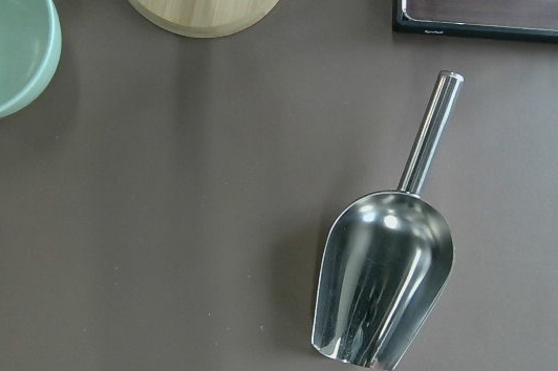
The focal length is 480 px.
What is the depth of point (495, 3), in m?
0.406
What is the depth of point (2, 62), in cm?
37.4
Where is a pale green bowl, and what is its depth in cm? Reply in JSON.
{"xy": [2, 35], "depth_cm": 37.4}
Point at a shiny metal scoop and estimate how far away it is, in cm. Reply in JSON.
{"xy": [381, 274], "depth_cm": 37.6}
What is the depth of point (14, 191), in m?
0.383
